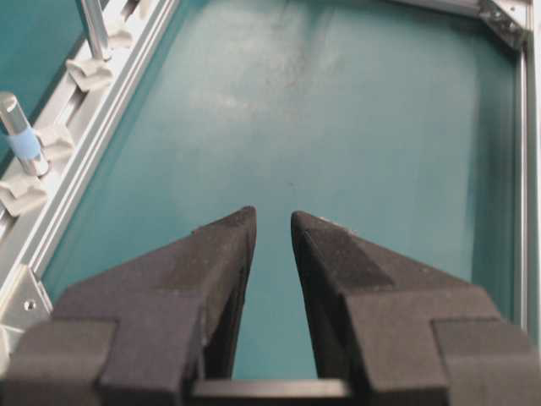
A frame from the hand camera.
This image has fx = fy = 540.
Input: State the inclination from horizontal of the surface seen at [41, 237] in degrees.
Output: 84
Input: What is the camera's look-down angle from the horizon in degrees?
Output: 59
